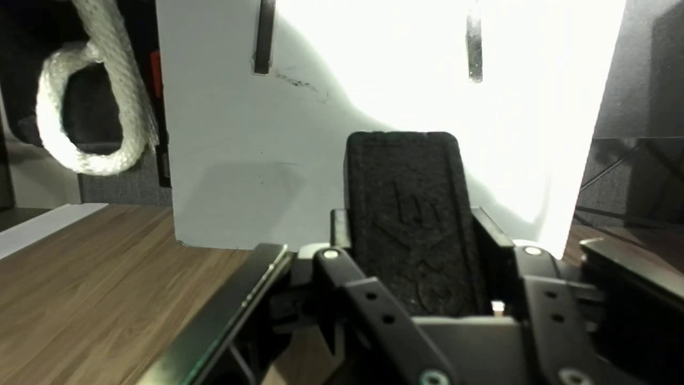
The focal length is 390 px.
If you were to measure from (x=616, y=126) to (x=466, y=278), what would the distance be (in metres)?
0.258

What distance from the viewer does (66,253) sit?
94.2 centimetres

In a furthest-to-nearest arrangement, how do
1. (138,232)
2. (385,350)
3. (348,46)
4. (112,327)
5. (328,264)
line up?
1. (138,232)
2. (112,327)
3. (348,46)
4. (328,264)
5. (385,350)

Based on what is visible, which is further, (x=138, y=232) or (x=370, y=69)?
(x=138, y=232)

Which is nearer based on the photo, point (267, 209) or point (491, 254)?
point (491, 254)

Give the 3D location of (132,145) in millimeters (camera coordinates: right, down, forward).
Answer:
(-171, -38, 320)

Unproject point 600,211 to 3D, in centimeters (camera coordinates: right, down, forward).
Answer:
(73.9, 5.3, 111.7)

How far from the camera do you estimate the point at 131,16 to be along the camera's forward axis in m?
0.292

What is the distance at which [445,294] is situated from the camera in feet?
0.472

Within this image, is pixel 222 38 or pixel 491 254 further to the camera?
pixel 222 38

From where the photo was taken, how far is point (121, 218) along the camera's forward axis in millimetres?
1164

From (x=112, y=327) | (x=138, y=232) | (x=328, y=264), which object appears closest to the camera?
(x=328, y=264)

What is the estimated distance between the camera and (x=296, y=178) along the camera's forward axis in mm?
290

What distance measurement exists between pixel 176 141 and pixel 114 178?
3.771ft

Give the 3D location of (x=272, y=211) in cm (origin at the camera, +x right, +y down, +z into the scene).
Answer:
(-5.3, 1.4, 29.8)

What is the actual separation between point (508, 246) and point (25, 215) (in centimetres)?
148.1

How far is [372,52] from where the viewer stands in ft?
0.864

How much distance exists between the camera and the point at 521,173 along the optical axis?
275 mm

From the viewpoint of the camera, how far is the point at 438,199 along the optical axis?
0.529ft

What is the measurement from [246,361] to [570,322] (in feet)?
0.242

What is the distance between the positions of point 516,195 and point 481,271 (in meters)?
0.155

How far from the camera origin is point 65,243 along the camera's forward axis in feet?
3.293

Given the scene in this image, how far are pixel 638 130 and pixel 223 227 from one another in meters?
0.340
